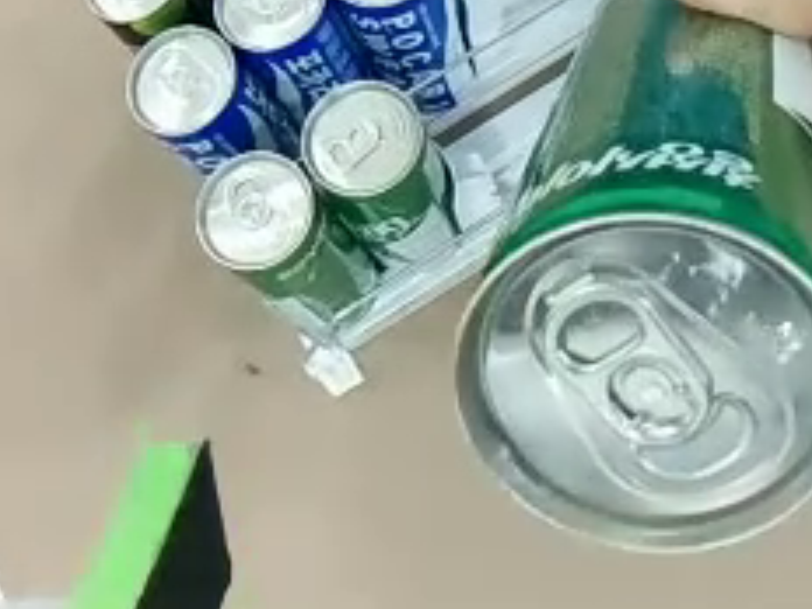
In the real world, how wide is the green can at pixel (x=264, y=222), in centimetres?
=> About 4.2 cm
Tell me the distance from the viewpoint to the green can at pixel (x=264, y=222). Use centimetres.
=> About 51.1 cm
